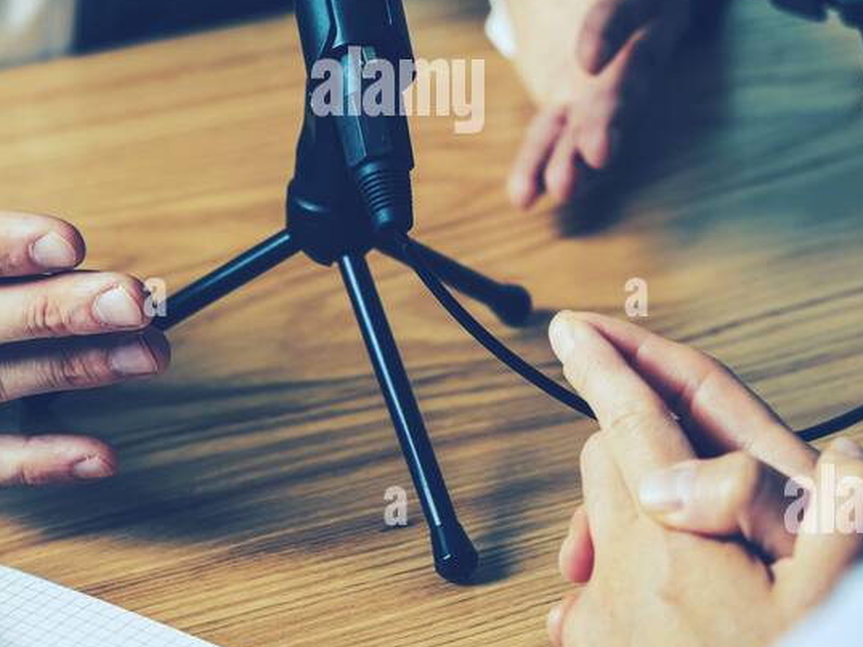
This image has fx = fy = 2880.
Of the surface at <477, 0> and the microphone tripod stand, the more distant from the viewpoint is the surface at <477, 0>.
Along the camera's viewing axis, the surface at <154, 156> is 93.7 centimeters out.
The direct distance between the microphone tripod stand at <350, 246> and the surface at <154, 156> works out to 15.0 centimeters.
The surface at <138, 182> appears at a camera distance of 92.2 centimeters.
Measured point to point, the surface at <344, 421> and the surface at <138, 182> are 14.9 centimeters apart.
